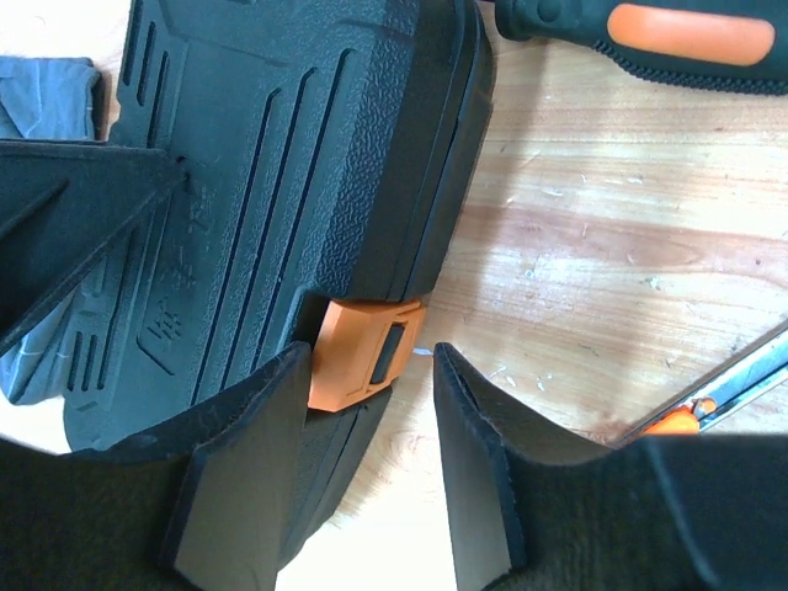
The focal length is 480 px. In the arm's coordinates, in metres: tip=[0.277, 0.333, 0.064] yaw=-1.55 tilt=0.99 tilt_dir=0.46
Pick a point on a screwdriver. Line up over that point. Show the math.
Screwdriver: at (727, 46)
Where the gripper would land: (384, 351)
Error right in the picture ≈ 0.092 m
Error up in the picture ≈ 0.079 m
Picture right, in the arm's axes = (cos(yaw), sin(yaw)) = (cos(-1.55), sin(-1.55)) = (0.021, -1.000)
Picture up, in the arm's axes = (-sin(yaw), cos(yaw)) = (1.000, 0.021)
Move = error right × picture right + error up × picture up = 0.092 × (0.021, -1.000) + 0.079 × (1.000, 0.021) = (0.081, -0.090) m
Goal = tip + move = (0.277, 0.333) + (0.081, -0.090) = (0.358, 0.243) m
Distance to move = √(0.081² + (-0.090)²) = 0.121 m
Lined up to begin with (within 0.02 m)? 0.121 ≥ 0.02, so no
